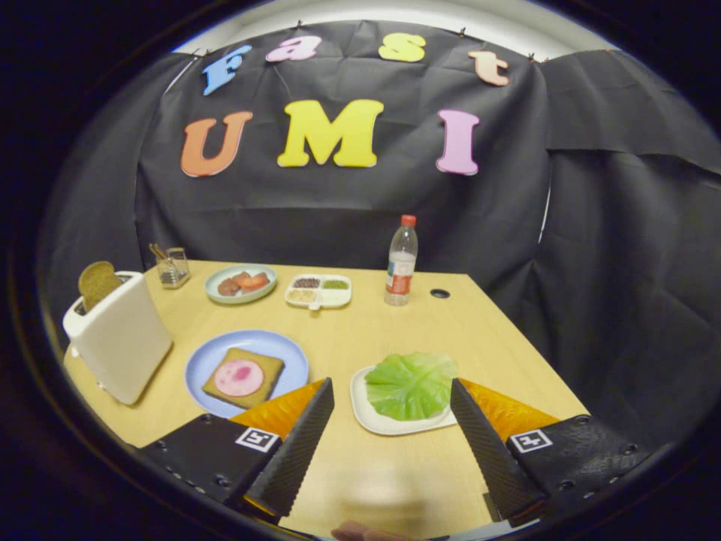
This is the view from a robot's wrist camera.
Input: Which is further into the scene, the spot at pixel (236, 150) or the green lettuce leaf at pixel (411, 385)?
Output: spot at pixel (236, 150)
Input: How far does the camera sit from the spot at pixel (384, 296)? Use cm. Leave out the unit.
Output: 58.7
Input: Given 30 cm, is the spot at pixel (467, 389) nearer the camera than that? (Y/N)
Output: Y
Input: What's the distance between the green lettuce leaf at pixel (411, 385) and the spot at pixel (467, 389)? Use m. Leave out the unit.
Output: 0.228
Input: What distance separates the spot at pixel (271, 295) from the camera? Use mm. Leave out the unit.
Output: 590
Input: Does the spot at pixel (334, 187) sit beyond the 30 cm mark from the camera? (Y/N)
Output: Y
